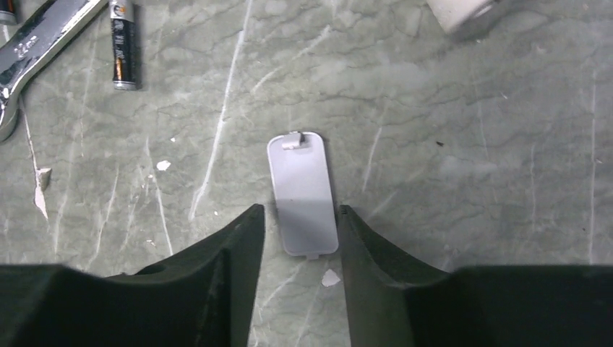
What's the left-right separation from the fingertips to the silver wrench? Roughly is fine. left by 12 centimeters
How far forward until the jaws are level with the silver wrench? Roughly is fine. roughly 8 centimeters
